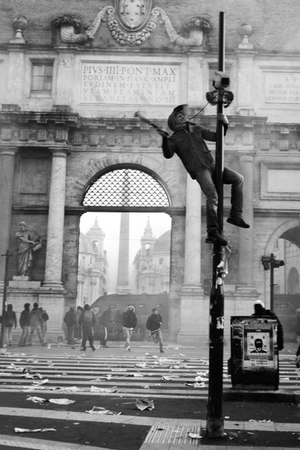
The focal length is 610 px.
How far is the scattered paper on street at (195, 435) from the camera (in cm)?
711.3
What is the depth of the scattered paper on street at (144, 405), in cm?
916.4
